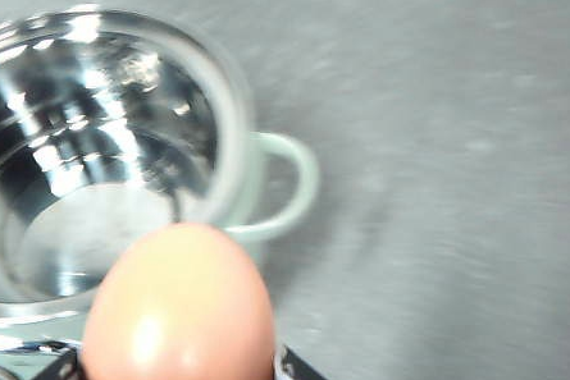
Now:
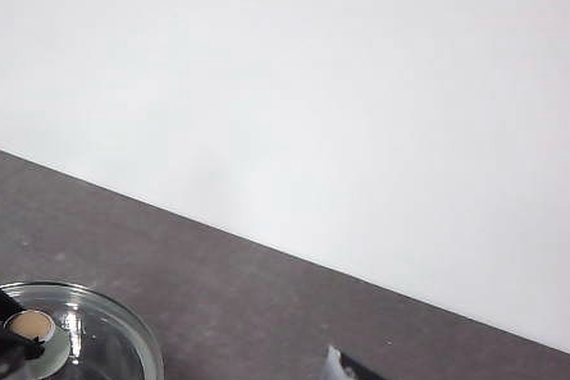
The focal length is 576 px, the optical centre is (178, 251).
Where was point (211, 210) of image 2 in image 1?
out of view
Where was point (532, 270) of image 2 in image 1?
out of view
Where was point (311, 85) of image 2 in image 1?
out of view
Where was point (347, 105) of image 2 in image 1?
out of view
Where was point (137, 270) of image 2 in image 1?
out of view
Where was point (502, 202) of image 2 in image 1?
out of view
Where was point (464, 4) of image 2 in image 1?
out of view
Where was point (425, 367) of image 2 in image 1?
out of view
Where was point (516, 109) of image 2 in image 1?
out of view
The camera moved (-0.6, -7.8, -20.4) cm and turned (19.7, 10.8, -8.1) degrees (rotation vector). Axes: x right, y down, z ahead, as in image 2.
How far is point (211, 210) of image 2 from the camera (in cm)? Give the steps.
Same point in image 1: out of view, so can't triangulate
Estimated depth: about 94.7 cm
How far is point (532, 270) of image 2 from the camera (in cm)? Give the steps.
Same point in image 1: out of view, so can't triangulate
Estimated depth: about 76.5 cm
